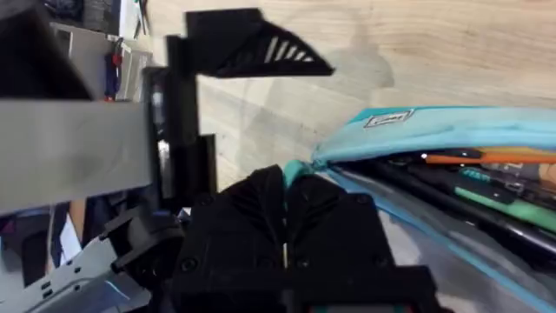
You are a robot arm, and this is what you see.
Prompt: Given 20 cm, is the surface at (253, 93) nearer the camera than that? (Y/N)
Response: N

Prompt: In this picture, how far from the camera is the surface at (214, 23)?
Response: Estimated at 20.2 cm.

Prompt: the depth at the surface at (330, 245)?
Response: 12.8 cm or so.

Prompt: Say the depth of the surface at (461, 133).
Response: Maybe 19.4 cm.

